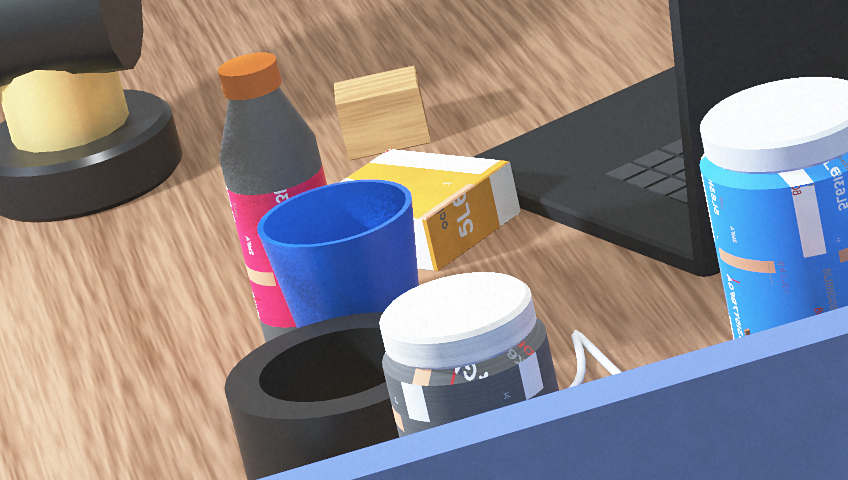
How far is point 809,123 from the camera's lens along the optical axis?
160.9 cm

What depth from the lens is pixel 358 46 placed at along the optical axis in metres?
2.253

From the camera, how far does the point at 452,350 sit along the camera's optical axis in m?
1.486

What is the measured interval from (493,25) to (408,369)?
0.759 metres

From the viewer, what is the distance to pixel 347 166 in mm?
2070

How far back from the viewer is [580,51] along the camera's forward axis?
7.092ft

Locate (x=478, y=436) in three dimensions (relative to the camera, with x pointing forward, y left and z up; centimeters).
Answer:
(117.6, -1.8, -6.4)

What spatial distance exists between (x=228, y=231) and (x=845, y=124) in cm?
51.2

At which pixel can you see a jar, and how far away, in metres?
(463, 350), 1.486 metres

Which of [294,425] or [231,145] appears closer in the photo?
[294,425]

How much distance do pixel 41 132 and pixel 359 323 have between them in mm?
408

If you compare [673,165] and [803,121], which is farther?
[673,165]

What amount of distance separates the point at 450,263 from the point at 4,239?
306 millimetres

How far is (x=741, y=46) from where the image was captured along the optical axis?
1776 mm

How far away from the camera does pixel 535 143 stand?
200.8 cm

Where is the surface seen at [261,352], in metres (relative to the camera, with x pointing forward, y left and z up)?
(1.736, 0.078, -0.054)

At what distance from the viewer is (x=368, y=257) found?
5.747 feet

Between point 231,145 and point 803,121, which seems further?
point 231,145
